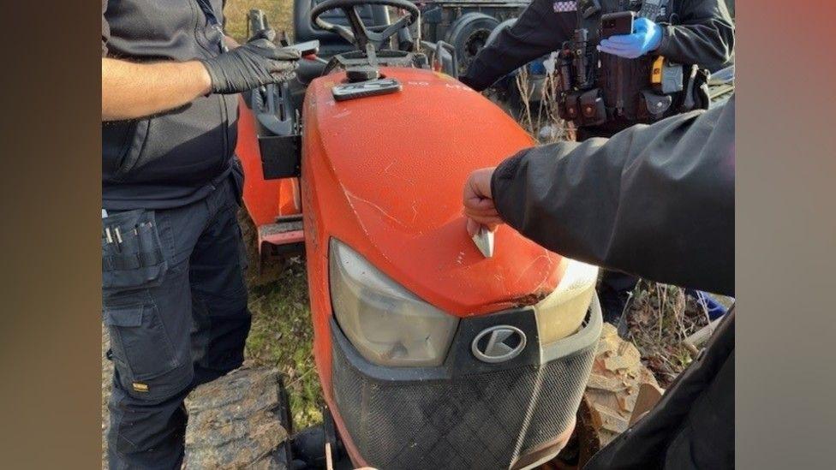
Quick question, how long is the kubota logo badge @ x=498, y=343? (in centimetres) 8 cm
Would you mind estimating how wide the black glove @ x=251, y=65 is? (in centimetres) 9 cm
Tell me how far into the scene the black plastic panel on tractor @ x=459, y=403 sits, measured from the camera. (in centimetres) 150 cm
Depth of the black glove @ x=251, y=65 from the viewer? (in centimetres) 199 cm
